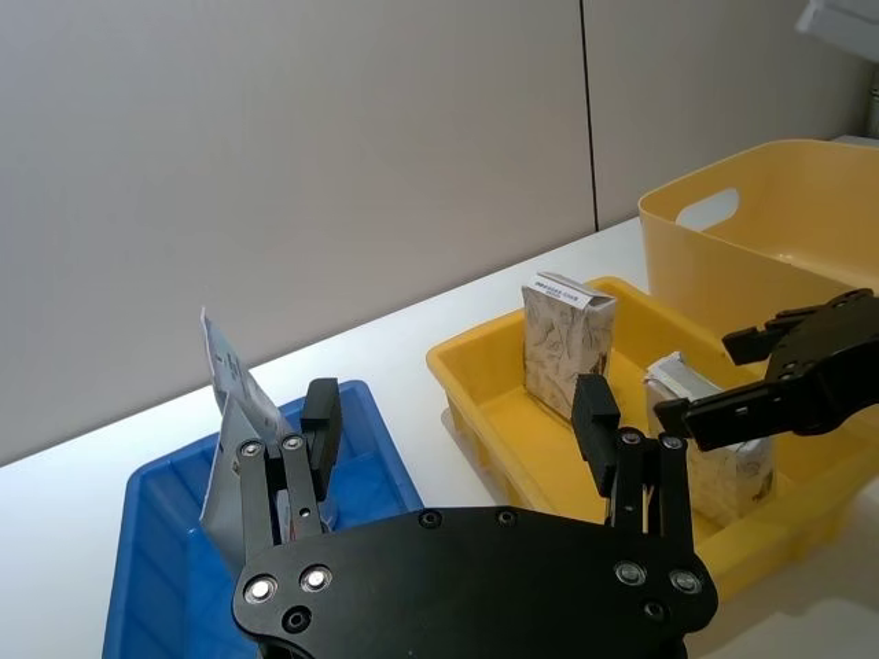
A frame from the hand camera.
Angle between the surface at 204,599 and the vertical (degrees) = 83
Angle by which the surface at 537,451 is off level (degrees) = 4
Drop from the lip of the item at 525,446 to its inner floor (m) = 0.07
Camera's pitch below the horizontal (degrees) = 33
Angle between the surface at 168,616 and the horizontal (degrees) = 84
